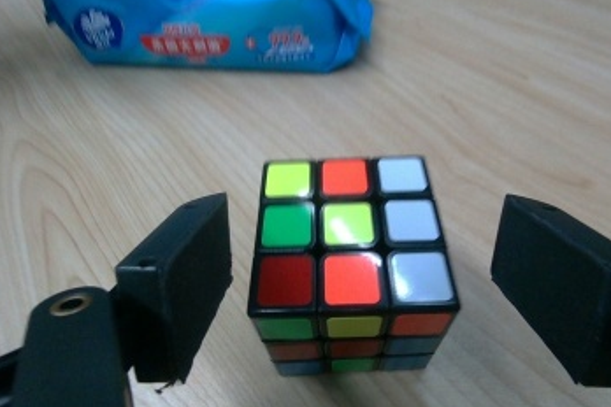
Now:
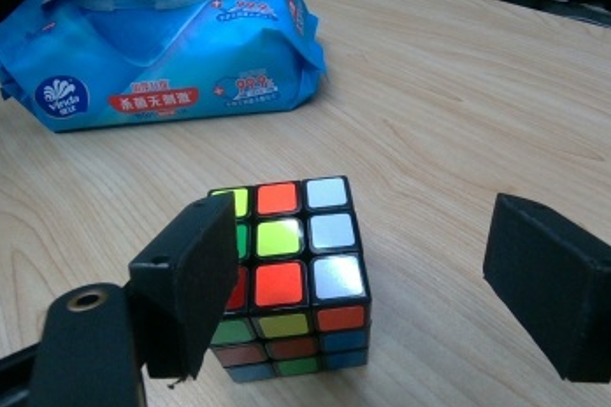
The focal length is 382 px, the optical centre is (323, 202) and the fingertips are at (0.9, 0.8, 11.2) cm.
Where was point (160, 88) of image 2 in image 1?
[191, 33]
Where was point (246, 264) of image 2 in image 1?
[312, 252]
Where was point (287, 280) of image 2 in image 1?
[361, 276]
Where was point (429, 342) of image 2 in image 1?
[493, 347]
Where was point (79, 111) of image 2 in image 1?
[113, 45]
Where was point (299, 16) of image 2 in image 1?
out of view
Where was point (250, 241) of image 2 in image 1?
[315, 225]
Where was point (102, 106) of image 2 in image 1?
[135, 43]
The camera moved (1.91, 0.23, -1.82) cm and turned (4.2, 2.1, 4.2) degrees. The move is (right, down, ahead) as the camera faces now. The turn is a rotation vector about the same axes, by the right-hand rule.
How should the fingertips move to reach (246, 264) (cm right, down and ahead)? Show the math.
Match in image 1: (312, 252)
Lens distortion: small
Corrected for the turn = (312, 252) rotated by (-4.2, -2.1, -4.2) degrees = (303, 282)
Parallax in x = 303 − 246 = 57 px
Pixels from centre = 303 − 323 = -20 px
Depth = (focal length × move right − pixels from centre × move ahead) / parallax = (382 × 1.91 − (-20) × (-1.82)) / 57 = (729.62 − 36.4) / 57 = 693.22 / 57 = 12.2 cm
Right of the camera = (x − centre x) × depth / focal length = (246 − 323) × 12.2 / 382 = -2.5 cm
Down from the camera = (y − centre y) × depth / focal length = (264 − 202) × 12.2 / 382 = 2.0 cm
Offset = (right, down, depth) − fingertips = (-2.5, 2.0, 12.2) − (0.9, 0.8, 11.2) = (-3.4, 1.2, 1.0) cm
If I closed now, would that point be between the fingertips? maybe
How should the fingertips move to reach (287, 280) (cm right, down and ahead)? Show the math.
Match in image 1: (361, 276)
Lens distortion: small
Corrected for the turn = (361, 276) rotated by (-4.2, -2.1, -4.2) degrees = (354, 303)
Parallax in x = 354 − 287 = 67 px
Pixels from centre = 354 − 323 = 31 px
Depth = (focal length × move right − pixels from centre × move ahead) / parallax = (382 × 1.91 − 31 × (-1.82)) / 67 = (729.62 − (-56.42)) / 67 = 786.04 / 67 = 11.7 cm
Right of the camera = (x − centre x) × depth / focal length = (287 − 323) × 11.7 / 382 = -1.1 cm
Down from the camera = (y − centre y) × depth / focal length = (280 − 202) × 11.7 / 382 = 2.4 cm
Offset = (right, down, depth) − fingertips = (-1.1, 2.4, 11.7) − (0.9, 0.8, 11.2) = (-2.0, 1.6, 0.5) cm
If I closed now, would that point be between the fingertips? maybe
